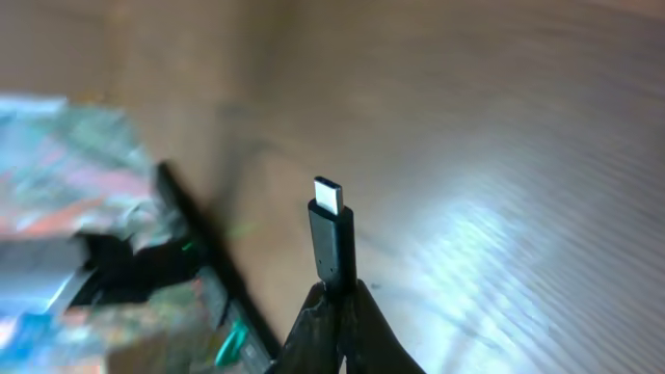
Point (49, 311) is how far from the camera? 31.8 cm
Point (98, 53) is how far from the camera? 74.5 cm
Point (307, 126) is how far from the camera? 31.3 cm
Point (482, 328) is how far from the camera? 20.9 cm
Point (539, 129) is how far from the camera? 17.8 cm
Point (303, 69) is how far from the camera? 30.8 cm
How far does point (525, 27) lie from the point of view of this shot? 17.9 cm
